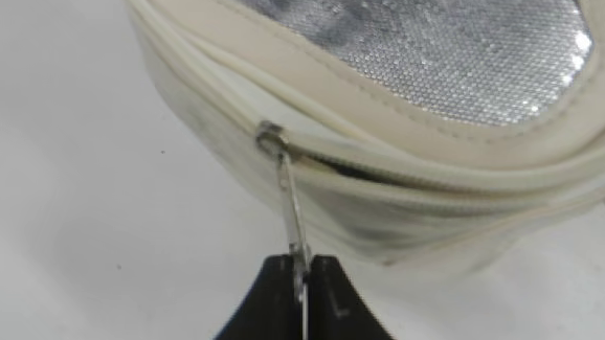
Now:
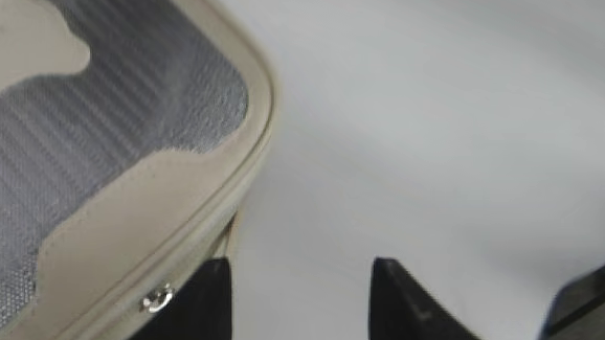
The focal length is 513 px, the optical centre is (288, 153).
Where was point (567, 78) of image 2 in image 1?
out of view
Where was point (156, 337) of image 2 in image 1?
on the gripper
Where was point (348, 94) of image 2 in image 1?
out of view
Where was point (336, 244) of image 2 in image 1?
out of view
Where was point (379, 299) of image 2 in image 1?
on the gripper
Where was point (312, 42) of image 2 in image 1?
out of view
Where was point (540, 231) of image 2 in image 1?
out of view
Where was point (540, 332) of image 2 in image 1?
out of view
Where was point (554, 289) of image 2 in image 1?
out of view
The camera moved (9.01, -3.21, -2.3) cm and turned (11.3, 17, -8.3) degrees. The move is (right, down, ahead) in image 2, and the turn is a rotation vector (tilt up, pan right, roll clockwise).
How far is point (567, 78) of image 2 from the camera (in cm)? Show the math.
Same point in image 1: out of view, so can't triangulate
Estimated depth ~ 46.8 cm
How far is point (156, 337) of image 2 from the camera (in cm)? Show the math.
Same point in image 1: it moves with the camera, so can't triangulate
Estimated depth ~ 8.3 cm
